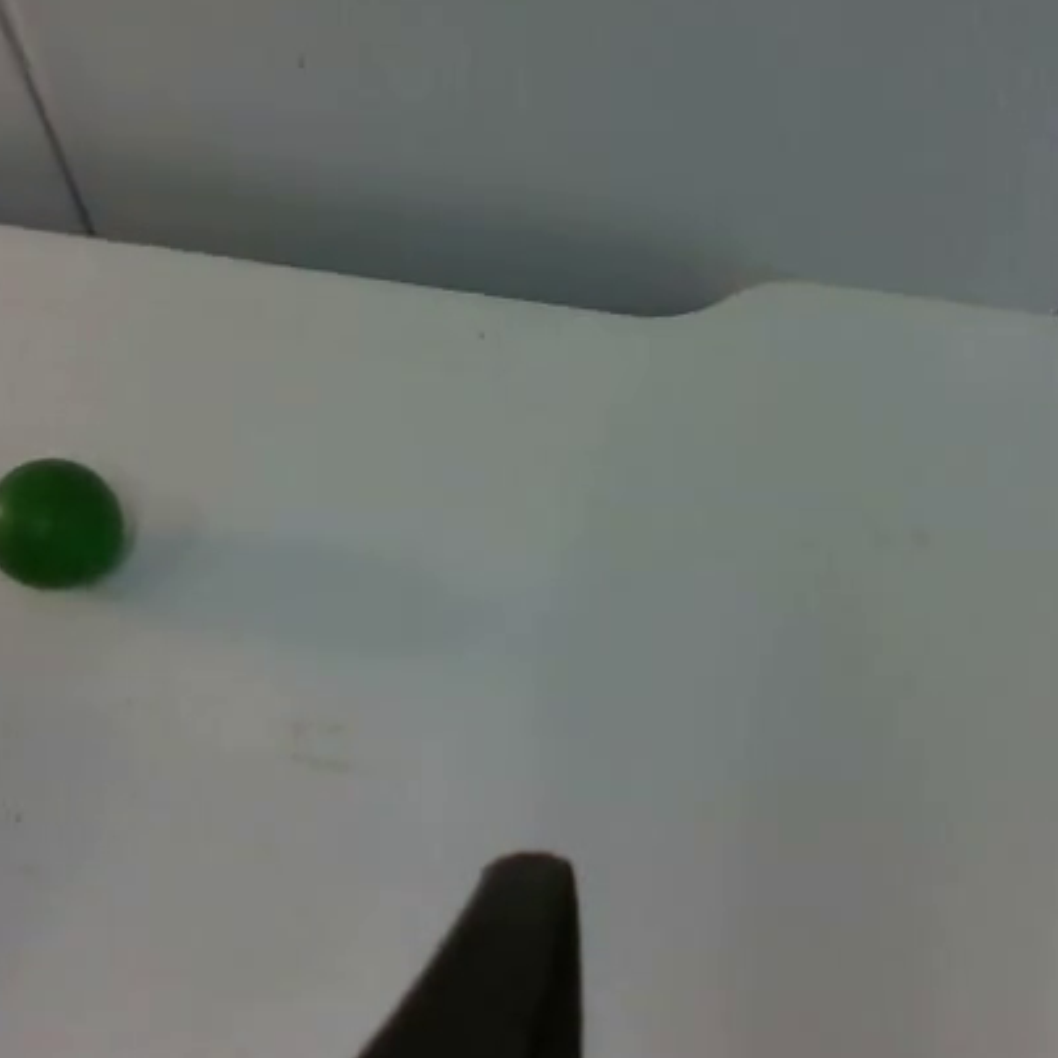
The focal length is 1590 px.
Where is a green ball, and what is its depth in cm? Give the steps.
Pixel: (56, 532)
Edge pixels: (53, 459), (53, 587)
Size in the image = 587 - 459 = 128 px
Physical size ≈ 4.2 cm
Distance = focal length · physical size / size in the image = 1590 · 4.2 / 128 = 52.2 cm
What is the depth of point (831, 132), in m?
0.563
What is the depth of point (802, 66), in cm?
54.0
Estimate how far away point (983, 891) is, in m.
0.491
